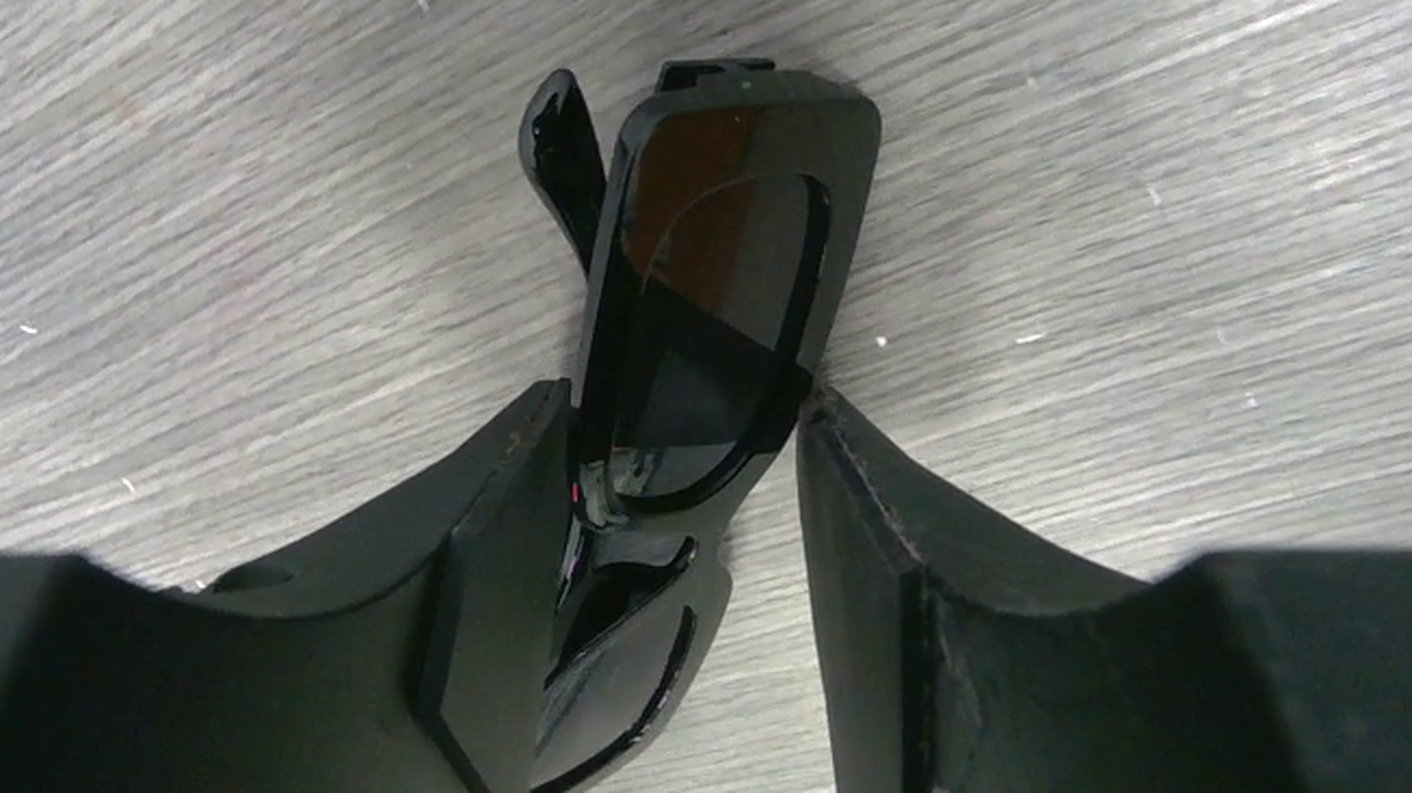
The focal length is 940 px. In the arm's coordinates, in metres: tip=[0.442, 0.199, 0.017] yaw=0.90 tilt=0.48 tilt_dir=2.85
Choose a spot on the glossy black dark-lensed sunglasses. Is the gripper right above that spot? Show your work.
Glossy black dark-lensed sunglasses: at (727, 269)
Spot straight below the gripper: (679, 403)
Gap right in the image ≈ 0.011 m
Gap up in the image ≈ 0.032 m
Image right, in the arm's axes = (cos(yaw), sin(yaw)) = (cos(0.90), sin(0.90)) = (0.622, 0.783)
Image up, in the arm's axes = (-sin(yaw), cos(yaw)) = (-0.783, 0.622)
Move = gap right × image right + gap up × image up = 0.011 × (0.622, 0.783) + 0.032 × (-0.783, 0.622) = (-0.018, 0.029) m
New position = tip + move = (0.442, 0.199) + (-0.018, 0.029) = (0.424, 0.228) m
Distance to move = √((-0.018)² + 0.029²) = 0.034 m
Lined up (within 0.02 m)? 0.034 ≥ 0.02, so no
